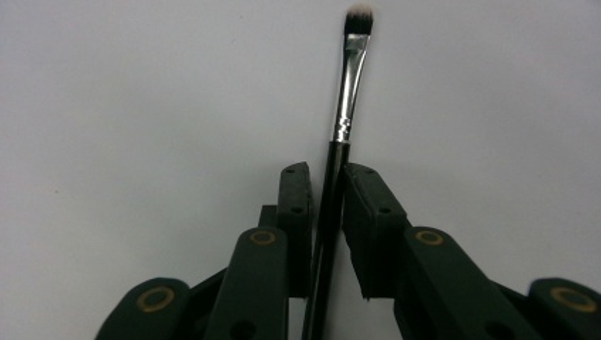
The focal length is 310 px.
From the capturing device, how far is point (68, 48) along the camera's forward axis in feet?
0.38

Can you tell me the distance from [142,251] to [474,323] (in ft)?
0.35

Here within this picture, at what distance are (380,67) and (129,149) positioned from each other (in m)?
0.10

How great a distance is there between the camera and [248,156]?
0.11m

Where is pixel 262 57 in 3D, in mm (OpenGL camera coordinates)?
(-13, 42, -114)

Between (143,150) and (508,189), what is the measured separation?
0.13 metres

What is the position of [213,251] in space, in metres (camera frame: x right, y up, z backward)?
(-0.031, -0.029, -0.110)

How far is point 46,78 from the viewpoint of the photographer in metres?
0.11

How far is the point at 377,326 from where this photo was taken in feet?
0.35

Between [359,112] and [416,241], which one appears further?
[359,112]

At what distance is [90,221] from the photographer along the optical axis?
0.365 ft

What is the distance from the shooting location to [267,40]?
0.11 meters

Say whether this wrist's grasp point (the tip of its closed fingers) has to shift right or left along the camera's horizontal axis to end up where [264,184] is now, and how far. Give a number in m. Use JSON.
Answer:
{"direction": "left", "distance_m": 0.022}

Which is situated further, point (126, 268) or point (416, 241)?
point (126, 268)

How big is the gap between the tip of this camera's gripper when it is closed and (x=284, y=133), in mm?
26

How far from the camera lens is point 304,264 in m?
0.07

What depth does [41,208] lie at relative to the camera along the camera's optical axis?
11.2 centimetres

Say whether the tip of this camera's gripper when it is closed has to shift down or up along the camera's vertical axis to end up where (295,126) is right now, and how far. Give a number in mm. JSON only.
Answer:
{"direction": "up", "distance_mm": 24}

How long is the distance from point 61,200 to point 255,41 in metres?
0.09

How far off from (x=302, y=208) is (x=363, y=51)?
2.73 inches

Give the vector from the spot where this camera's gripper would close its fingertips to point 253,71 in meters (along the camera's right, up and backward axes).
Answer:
(-0.026, 0.045, -0.002)

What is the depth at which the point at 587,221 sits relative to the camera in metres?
0.11

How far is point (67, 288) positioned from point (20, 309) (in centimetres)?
1.8

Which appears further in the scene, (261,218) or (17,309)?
(17,309)

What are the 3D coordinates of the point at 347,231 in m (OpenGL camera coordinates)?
(0.014, -0.018, -0.089)
